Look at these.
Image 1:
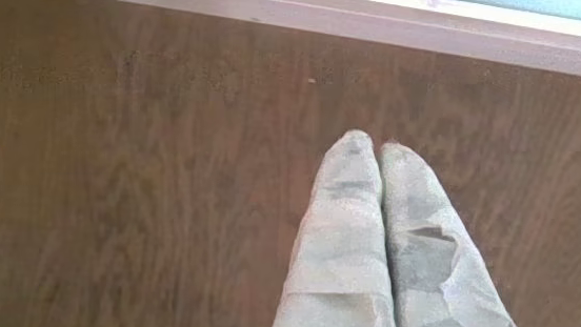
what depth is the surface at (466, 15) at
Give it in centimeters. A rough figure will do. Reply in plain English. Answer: The z-distance from the camera to the surface at (466, 15) is 57 cm.
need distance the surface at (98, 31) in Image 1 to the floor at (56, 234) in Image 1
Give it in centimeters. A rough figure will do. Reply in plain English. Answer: Between the surface at (98, 31) in Image 1 and the floor at (56, 234) in Image 1, the distance is 19 cm.
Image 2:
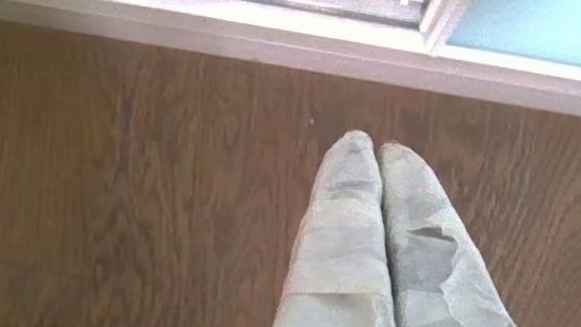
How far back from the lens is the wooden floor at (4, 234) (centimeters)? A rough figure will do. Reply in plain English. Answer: Relative to the camera, the wooden floor at (4, 234) sits at a depth of 61 cm.
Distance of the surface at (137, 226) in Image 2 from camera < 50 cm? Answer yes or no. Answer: No.
